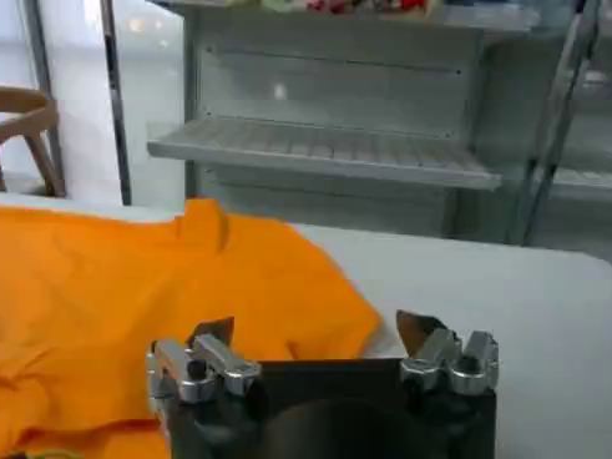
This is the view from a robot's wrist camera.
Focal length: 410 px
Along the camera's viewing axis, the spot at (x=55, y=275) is 36.7 centimetres out.
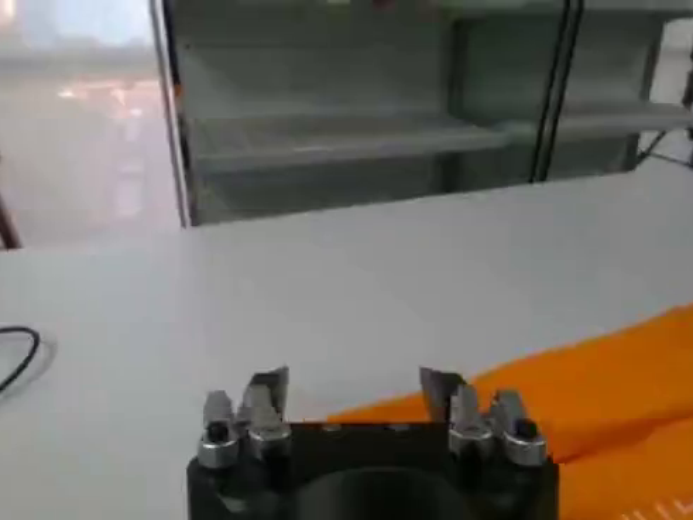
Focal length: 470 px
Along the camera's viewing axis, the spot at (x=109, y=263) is 47.7 centimetres out.
